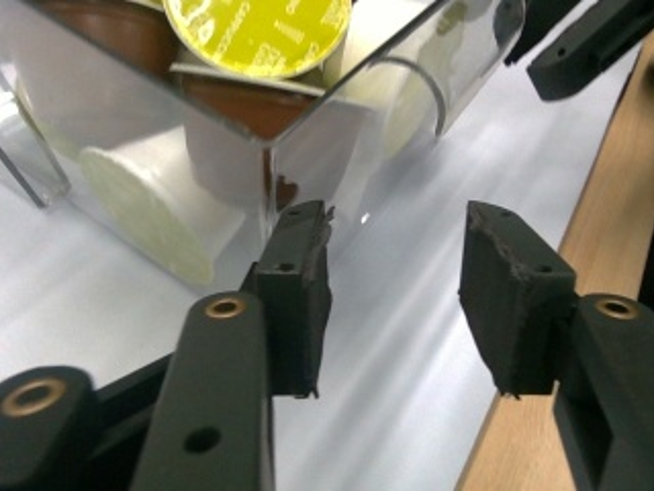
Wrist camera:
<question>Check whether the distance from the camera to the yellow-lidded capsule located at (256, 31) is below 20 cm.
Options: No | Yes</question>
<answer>Yes</answer>
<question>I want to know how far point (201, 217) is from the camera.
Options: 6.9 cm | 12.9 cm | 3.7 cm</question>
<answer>12.9 cm</answer>
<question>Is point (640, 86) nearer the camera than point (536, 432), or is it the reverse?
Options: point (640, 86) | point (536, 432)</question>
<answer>point (536, 432)</answer>
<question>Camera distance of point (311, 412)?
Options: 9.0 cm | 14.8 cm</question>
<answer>14.8 cm</answer>
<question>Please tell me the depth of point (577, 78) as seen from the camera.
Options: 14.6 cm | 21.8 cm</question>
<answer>14.6 cm</answer>
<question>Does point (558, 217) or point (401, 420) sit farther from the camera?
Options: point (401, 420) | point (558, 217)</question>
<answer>point (558, 217)</answer>
